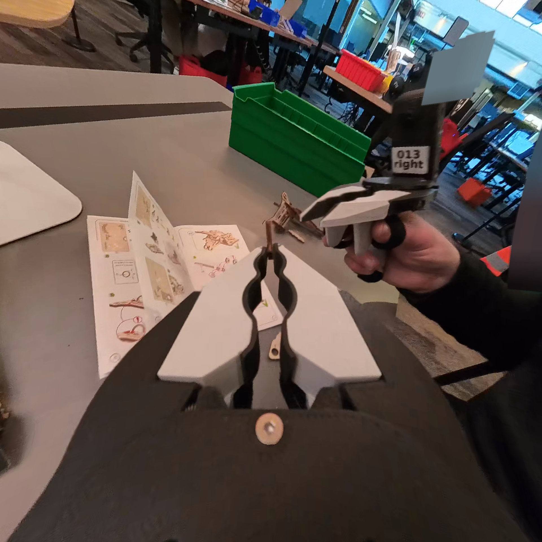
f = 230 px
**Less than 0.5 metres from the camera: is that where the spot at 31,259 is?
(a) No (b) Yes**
b

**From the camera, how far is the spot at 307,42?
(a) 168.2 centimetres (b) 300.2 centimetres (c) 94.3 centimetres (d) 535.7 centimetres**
b

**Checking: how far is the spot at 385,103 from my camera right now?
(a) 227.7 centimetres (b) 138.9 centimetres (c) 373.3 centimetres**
b

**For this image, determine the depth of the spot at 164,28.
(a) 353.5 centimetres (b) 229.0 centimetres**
b

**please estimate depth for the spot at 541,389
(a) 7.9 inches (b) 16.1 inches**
a

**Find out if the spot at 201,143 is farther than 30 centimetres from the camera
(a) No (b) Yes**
b

